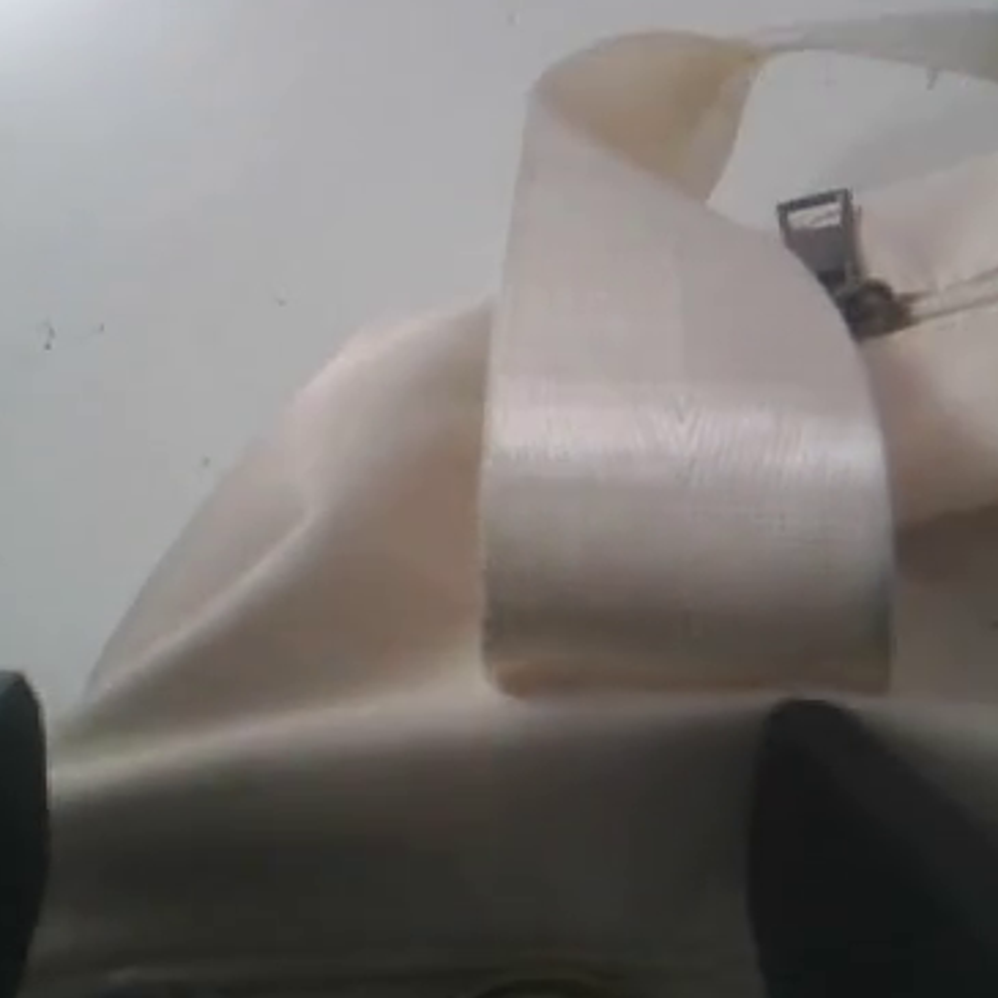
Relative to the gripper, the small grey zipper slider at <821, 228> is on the right.
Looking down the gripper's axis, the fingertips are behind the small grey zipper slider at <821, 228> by 9.4 cm.
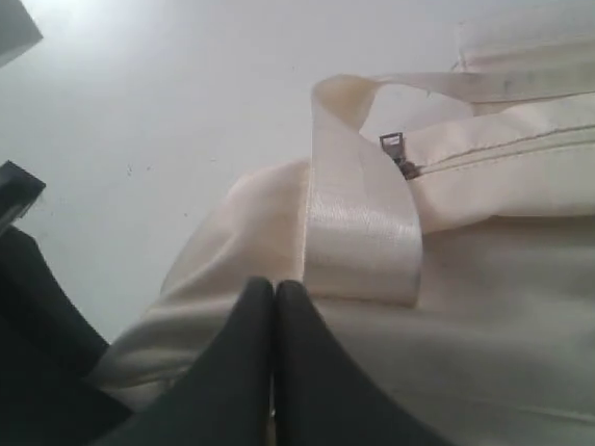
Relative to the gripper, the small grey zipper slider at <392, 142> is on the right.
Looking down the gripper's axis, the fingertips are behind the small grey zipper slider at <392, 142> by 13.3 cm.
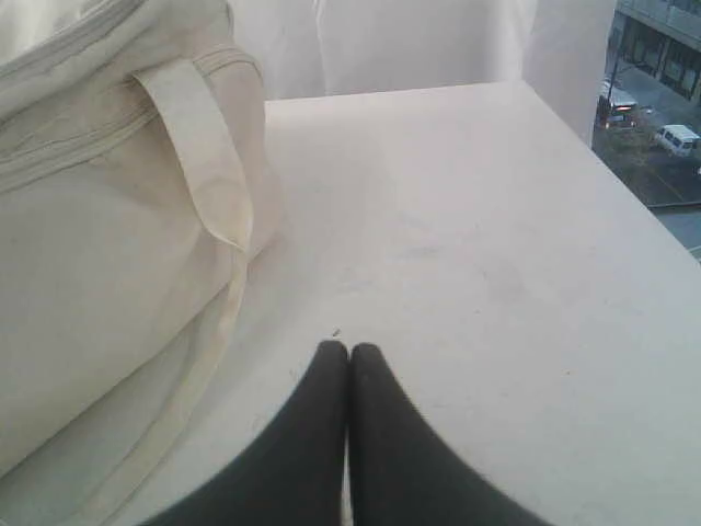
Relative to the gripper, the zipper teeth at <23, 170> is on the left.
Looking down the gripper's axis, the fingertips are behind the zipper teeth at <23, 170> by 15.5 cm.
